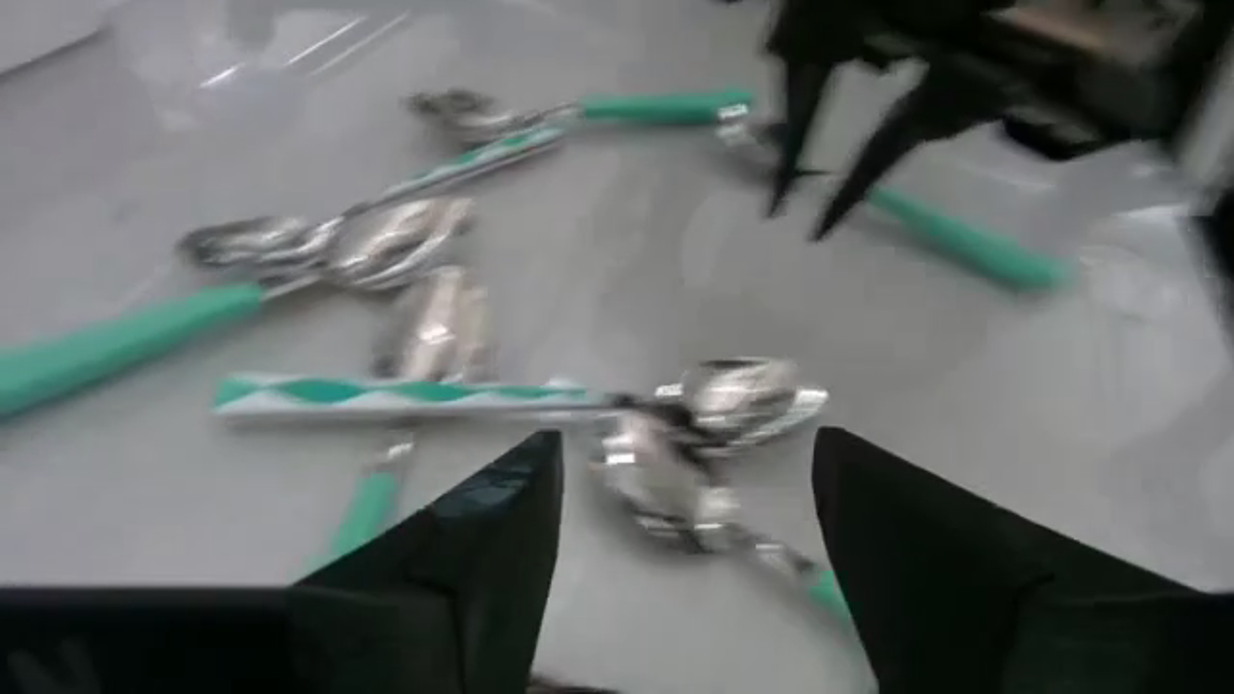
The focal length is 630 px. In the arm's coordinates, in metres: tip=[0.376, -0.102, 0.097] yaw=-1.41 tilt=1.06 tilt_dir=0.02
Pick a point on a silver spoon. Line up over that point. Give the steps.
Silver spoon: at (704, 413)
Going straight down, the gripper lands at: (575, 628)
Offset right in the picture ≈ 0.037 m
Offset up in the picture ≈ 0.068 m
Picture right, in the arm's axes = (cos(yaw), sin(yaw)) = (cos(-1.41), sin(-1.41)) = (0.160, -0.987)
Picture up, in the arm's axes = (-sin(yaw), cos(yaw)) = (0.987, 0.160)
Move = offset right × picture right + offset up × picture up = 0.037 × (0.160, -0.987) + 0.068 × (0.987, 0.160) = (0.073, -0.026) m
Target = tip + move = (0.376, -0.102) + (0.073, -0.026) = (0.449, -0.128) m
Length of the move = √(0.073² + (-0.026)²) = 0.077 m
Lined up before moving (within 0.02 m)? 0.077 ≥ 0.02, so no
